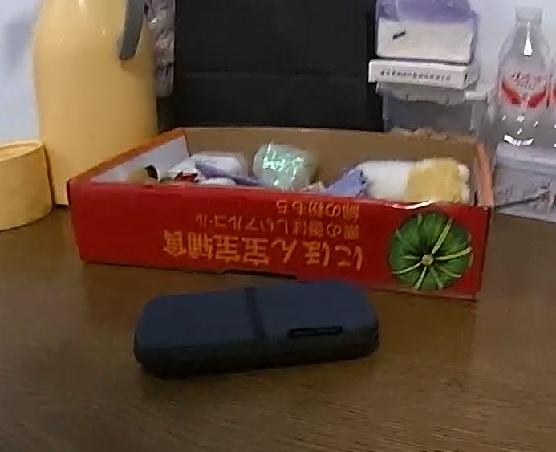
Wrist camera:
What distance is there between the spot at (35,165) and the spot at (211,112) (m)? A rough figure will do.
=> Straight-line distance, the spot at (35,165) to the spot at (211,112): 0.22 m.
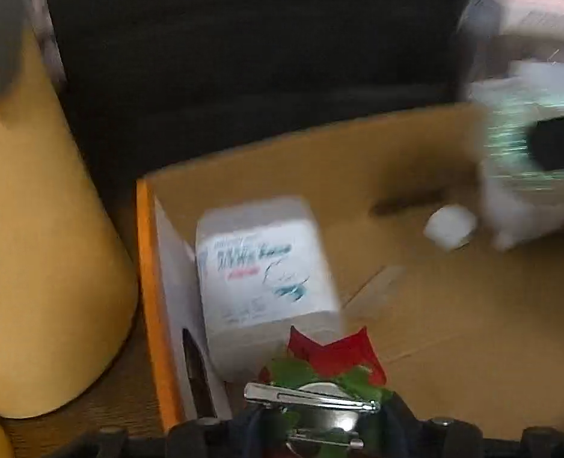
What distance is there between the spot at (363,194) and the spot at (348,262) (m)? A rough figure will do.
=> Straight-line distance, the spot at (363,194) to the spot at (348,262): 0.04 m.
